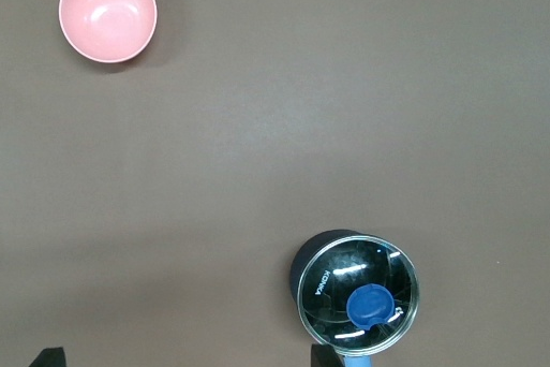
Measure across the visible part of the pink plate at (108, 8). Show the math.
Real size ~ 13.8 cm
Opposite edges: (59, 12), (157, 12)
Apparent size = 157 - 59 = 98 px
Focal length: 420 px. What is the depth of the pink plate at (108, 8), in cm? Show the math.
Depth = focal length * real size / apparent size = 420 * 13.8 / 98 = 59.1 cm
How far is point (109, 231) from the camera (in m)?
0.652
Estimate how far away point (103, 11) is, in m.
0.614
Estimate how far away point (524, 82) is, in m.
0.638
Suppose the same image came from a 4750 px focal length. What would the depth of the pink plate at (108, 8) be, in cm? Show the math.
Depth = focal length * real size / apparent size = 4750 * 13.8 / 98 = 668.9 cm
